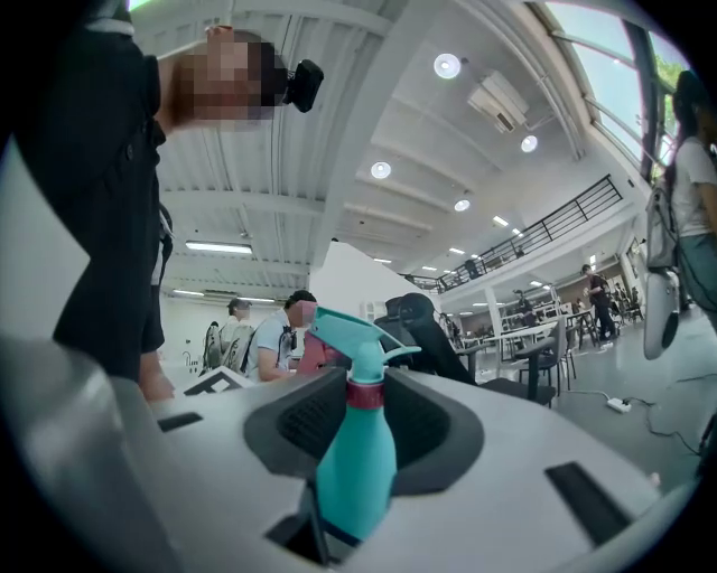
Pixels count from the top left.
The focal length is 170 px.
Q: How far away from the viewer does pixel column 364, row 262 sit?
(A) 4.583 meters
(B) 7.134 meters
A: A
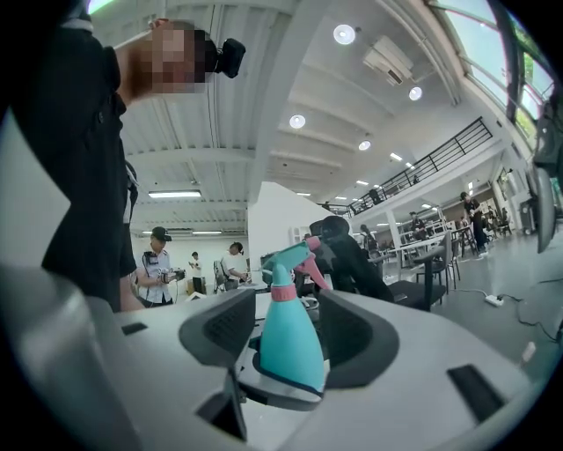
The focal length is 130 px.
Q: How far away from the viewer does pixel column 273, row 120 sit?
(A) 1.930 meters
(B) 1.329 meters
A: B
